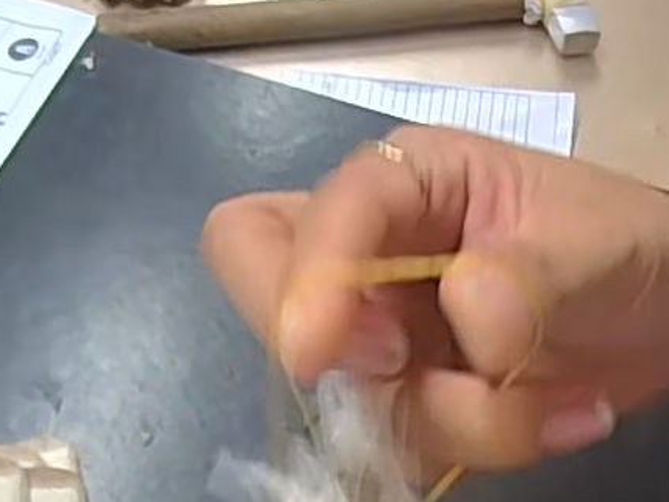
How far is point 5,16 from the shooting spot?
1.648 feet

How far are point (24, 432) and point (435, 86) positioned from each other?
24.8 centimetres

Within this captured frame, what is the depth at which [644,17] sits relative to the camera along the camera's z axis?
519 mm

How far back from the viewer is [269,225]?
201mm

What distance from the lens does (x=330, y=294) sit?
161 mm

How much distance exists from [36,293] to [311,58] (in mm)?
187

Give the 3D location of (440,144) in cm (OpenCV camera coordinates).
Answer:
(2.3, -2.3, 21.1)

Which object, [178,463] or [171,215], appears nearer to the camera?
[178,463]

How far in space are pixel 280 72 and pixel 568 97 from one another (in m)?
0.14

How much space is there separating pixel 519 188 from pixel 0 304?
25.3cm

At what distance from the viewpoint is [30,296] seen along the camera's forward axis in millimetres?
395

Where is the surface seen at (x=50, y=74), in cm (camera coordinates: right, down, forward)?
(-14.3, -8.9, 47.8)

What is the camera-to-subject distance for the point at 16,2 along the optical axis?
509mm

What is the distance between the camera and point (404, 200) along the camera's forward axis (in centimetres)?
19.2

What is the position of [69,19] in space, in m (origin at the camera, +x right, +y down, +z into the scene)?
(-0.141, -0.123, 0.501)

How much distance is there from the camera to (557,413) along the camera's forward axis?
0.20 meters

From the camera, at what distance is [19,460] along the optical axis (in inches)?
13.72

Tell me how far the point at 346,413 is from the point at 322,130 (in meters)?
0.27

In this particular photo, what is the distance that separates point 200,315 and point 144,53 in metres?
0.14
